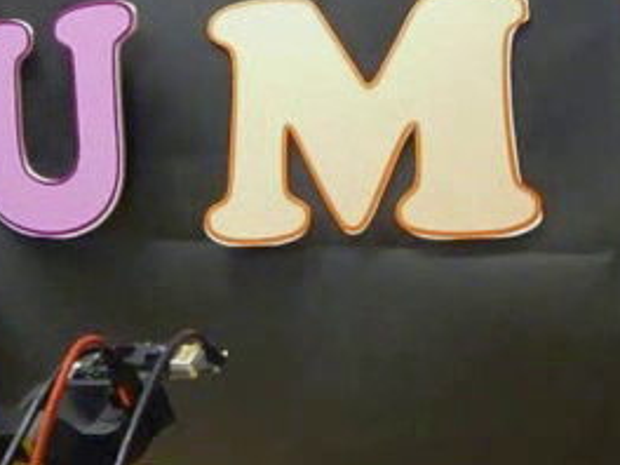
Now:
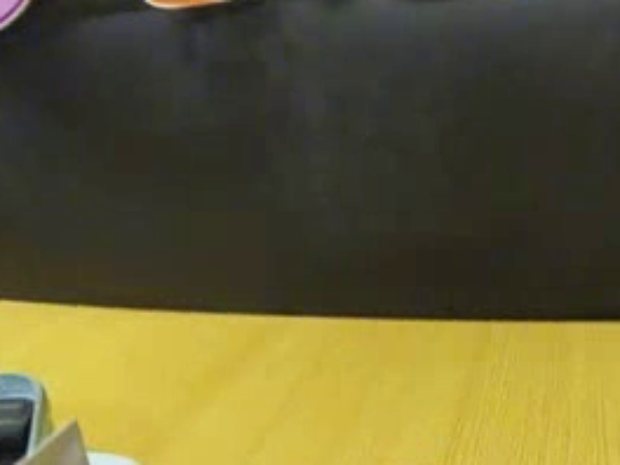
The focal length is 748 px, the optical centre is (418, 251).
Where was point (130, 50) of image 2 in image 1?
[193, 272]
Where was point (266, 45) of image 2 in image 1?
[307, 284]
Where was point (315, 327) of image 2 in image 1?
out of view
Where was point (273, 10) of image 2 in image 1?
[315, 255]
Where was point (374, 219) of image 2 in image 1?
[386, 425]
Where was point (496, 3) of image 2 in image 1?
[495, 262]
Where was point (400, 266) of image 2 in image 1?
[405, 463]
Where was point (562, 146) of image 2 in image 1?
[540, 376]
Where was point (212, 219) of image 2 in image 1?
[253, 415]
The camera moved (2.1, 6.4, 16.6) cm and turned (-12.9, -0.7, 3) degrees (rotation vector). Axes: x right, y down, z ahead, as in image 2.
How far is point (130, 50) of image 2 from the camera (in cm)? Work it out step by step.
Match in image 1: (193, 272)
Lens distortion: too large to triangulate
Estimated depth ≈ 62.6 cm
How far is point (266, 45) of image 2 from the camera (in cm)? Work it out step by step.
Match in image 1: (307, 284)
Lens distortion: too large to triangulate
Estimated depth ≈ 61.2 cm
